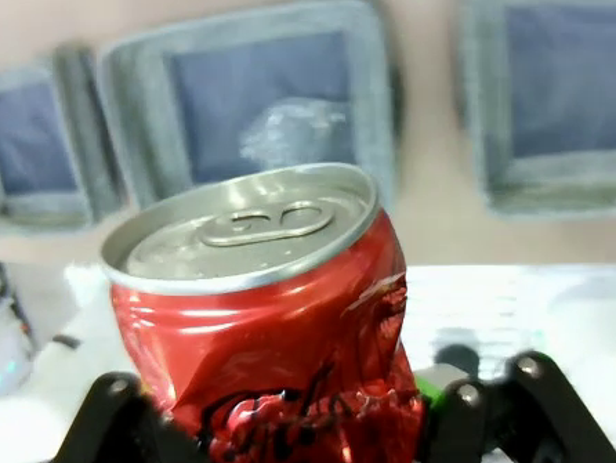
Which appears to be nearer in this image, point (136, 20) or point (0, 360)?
point (136, 20)

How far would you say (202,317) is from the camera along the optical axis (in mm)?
101

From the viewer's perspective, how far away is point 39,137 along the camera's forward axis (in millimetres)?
630

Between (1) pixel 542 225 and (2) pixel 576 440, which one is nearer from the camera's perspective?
(2) pixel 576 440

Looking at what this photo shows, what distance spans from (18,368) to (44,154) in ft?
7.52

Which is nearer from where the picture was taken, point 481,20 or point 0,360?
point 481,20

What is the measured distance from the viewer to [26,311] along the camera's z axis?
228.8 cm

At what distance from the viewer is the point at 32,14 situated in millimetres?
554

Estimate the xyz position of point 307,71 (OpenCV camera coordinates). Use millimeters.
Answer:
(-1, -166, 505)

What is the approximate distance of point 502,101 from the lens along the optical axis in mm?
465

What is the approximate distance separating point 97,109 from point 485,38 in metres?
0.45

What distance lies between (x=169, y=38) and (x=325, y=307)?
492 mm

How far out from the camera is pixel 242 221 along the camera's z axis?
0.13 meters

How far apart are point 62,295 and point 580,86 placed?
225.0 centimetres

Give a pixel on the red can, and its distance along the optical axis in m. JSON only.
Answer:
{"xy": [270, 322], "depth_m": 0.101}

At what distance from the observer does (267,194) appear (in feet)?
0.49

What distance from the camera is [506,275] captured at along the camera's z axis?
2.359ft

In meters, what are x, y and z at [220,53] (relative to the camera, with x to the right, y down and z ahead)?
(-0.096, -0.192, 0.517)
